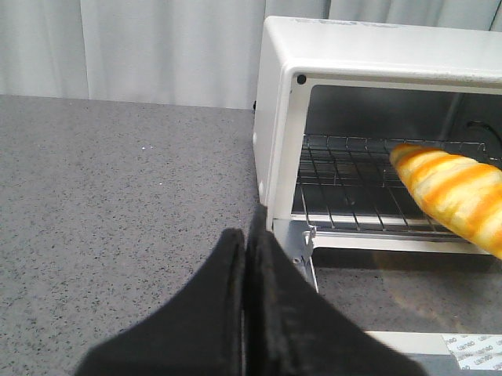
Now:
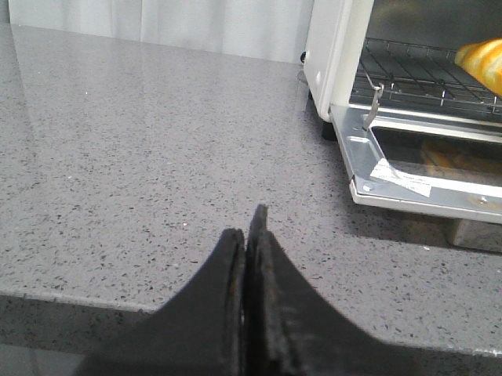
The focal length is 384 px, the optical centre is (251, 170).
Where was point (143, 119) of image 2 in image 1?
[91, 242]
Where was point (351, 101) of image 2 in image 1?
[293, 210]
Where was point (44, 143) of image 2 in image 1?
out of view
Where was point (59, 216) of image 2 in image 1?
out of view
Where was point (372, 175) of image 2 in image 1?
hidden
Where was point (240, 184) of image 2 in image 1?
hidden
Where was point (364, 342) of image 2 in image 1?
on the gripper
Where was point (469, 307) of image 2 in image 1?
out of view
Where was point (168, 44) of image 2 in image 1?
[118, 99]
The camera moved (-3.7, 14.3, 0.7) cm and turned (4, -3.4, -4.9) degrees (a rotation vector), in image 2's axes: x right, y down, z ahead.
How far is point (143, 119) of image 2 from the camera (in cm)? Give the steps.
Match in image 1: (91, 242)
Lens distortion: small
With the camera's turn undone = (91, 242) rotated by (-4, 3.4, 4.9) degrees = (108, 255)
Parallax in y = 255 - 119 = 136 px
Pixels from centre = 255 - 170 = 85 px
Depth = (focal length × move down - pixels from centre × move ahead) / parallax = (384 × 14.3 - 85 × 0.7) / 136 = (5491.2 - 59.5) / 136 = 5431.7 / 136 = 39.9 cm
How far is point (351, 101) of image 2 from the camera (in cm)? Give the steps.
Match in image 1: (293, 210)
Lens distortion: small
With the camera's turn undone = (293, 210) rotated by (-4, 3.4, 4.9) degrees = (312, 242)
Parallax in y = 242 - 101 = 141 px
Pixels from centre = 242 - 170 = 72 px
Depth = (focal length × move down - pixels from centre × move ahead) / parallax = (384 × 14.3 - 72 × 0.7) / 141 = (5491.2 - 50.4) / 141 = 5440.8 / 141 = 38.6 cm
